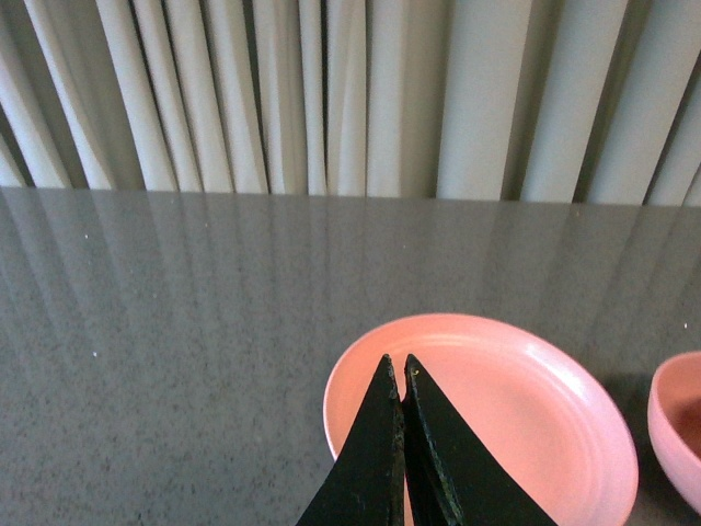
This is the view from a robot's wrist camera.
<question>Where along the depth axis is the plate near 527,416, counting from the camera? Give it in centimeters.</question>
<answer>30.8 centimeters.</answer>
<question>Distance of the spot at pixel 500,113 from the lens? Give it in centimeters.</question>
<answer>58.8 centimeters.</answer>
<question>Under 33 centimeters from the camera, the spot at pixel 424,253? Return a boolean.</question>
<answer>False</answer>
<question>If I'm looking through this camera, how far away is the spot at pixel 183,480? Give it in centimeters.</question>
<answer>26.9 centimeters.</answer>
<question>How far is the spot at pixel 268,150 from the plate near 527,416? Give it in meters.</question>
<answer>0.496 meters.</answer>
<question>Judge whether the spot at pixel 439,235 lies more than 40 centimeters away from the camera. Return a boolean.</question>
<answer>True</answer>
